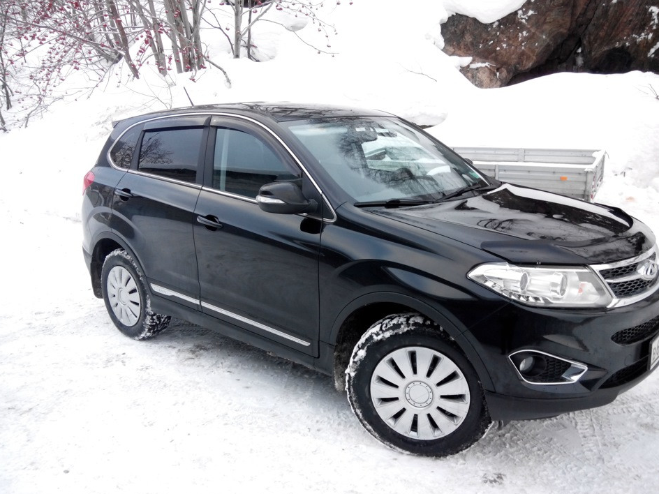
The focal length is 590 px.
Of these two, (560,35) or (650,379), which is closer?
(650,379)

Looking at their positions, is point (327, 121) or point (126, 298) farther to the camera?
point (126, 298)

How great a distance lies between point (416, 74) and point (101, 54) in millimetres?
6590

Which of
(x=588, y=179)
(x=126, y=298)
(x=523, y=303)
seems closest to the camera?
(x=523, y=303)

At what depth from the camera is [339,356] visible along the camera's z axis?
3288mm

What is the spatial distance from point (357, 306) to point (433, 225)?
22.6 inches

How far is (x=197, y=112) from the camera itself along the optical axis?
417 cm

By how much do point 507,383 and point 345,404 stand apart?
1241mm

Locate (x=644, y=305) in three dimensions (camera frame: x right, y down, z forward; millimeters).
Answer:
(1468, 275, 2766)

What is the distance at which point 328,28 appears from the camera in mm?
12979

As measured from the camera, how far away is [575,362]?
264 centimetres

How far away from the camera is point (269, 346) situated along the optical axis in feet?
11.9

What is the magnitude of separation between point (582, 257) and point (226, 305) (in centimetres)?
213

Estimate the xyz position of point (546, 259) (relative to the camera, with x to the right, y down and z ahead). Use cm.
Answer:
(98, 5, 267)

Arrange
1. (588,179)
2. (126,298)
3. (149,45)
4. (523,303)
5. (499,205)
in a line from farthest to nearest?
(149,45)
(588,179)
(126,298)
(499,205)
(523,303)

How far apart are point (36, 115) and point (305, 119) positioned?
13.1 metres

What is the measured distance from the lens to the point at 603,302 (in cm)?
266

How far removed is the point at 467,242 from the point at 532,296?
15.2 inches

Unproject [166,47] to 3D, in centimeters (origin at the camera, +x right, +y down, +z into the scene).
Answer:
(-391, -480, 1427)

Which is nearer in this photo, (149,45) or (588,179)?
(588,179)

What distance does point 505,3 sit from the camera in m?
12.7

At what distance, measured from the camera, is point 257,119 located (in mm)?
3740

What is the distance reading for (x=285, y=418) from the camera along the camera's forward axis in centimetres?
348
